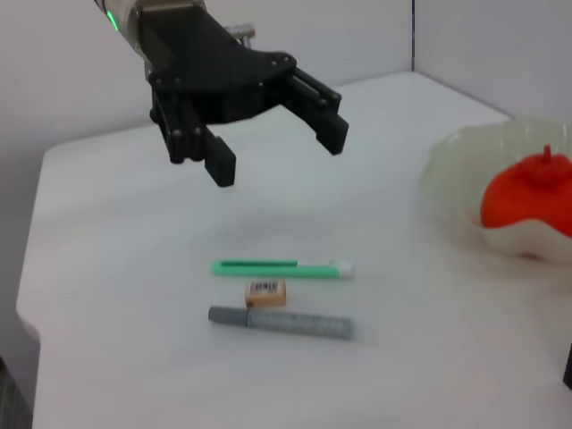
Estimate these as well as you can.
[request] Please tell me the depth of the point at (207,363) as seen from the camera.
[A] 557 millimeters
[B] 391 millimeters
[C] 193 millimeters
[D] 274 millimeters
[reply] B
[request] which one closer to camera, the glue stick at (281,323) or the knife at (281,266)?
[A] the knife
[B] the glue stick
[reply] B
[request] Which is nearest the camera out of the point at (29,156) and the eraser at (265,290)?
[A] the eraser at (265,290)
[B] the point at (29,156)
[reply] A
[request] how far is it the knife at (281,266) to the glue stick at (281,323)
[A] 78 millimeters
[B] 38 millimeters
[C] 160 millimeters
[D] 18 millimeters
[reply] A
